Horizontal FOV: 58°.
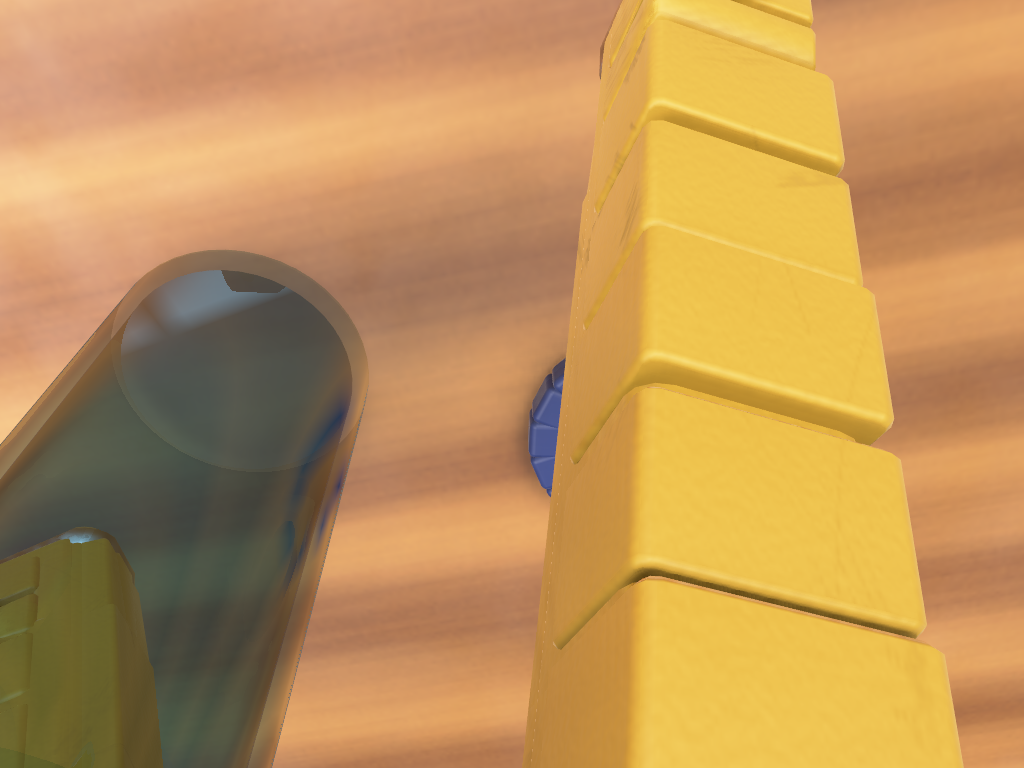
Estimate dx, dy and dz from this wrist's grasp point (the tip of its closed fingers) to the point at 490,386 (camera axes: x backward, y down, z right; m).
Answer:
(-0.059, -0.014, -0.003)

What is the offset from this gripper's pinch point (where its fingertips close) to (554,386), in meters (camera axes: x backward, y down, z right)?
(-0.051, -0.014, 0.011)

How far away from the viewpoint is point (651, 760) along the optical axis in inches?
1.57

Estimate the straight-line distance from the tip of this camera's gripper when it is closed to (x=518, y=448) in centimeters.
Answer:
6.8

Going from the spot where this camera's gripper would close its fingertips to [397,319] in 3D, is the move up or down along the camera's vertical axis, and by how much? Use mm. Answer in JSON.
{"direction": "up", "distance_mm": 28}

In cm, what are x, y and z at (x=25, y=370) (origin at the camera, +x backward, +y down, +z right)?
(-19.8, -0.3, -10.3)

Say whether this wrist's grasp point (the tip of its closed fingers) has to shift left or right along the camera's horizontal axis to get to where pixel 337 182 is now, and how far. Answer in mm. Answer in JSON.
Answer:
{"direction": "left", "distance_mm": 31}

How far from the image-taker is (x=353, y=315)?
191 millimetres

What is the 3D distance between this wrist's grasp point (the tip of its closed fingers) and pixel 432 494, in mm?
77

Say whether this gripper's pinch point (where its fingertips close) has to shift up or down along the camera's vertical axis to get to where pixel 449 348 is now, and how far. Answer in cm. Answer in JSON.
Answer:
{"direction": "up", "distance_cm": 2.2}

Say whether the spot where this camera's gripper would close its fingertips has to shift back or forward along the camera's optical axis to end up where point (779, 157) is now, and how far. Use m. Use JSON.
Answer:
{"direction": "back", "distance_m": 0.067}

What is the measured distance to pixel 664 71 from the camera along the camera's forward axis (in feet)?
0.241

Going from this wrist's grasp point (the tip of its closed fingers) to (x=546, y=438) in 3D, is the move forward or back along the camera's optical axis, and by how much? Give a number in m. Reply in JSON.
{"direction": "forward", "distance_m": 0.057}

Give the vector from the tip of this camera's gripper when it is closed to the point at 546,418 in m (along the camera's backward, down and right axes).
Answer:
(-0.054, -0.008, 0.009)

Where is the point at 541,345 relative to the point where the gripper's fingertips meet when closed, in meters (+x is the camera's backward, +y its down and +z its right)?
(-0.054, -0.023, 0.008)

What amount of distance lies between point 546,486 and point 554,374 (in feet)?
0.087

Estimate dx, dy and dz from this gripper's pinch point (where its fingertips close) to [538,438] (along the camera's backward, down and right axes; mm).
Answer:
(-57, -3, 7)

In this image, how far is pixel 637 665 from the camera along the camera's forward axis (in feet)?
0.140
